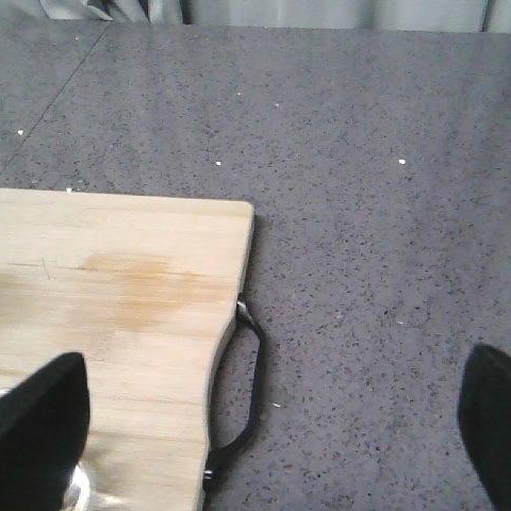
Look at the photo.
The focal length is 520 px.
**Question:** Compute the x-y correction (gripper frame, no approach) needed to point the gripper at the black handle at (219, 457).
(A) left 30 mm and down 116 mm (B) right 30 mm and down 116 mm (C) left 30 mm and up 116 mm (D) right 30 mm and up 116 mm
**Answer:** A

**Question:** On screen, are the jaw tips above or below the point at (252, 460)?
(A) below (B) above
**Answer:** B

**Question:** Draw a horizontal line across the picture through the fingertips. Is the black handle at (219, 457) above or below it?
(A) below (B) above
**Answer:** A

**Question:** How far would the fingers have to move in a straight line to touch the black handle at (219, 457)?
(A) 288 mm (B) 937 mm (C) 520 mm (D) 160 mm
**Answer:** D

